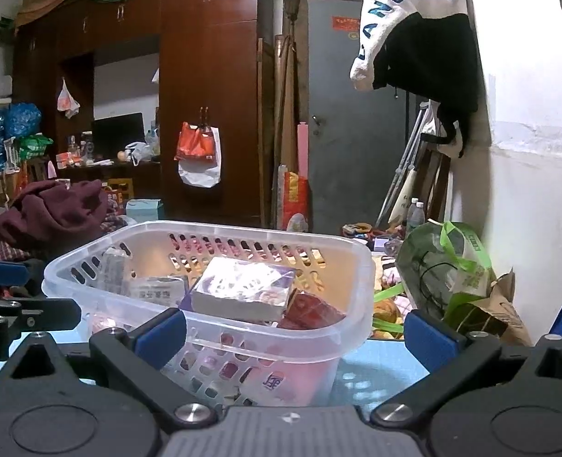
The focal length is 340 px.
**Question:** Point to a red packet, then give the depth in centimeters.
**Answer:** (x=314, y=310), 25 centimeters

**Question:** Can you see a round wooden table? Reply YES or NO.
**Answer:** NO

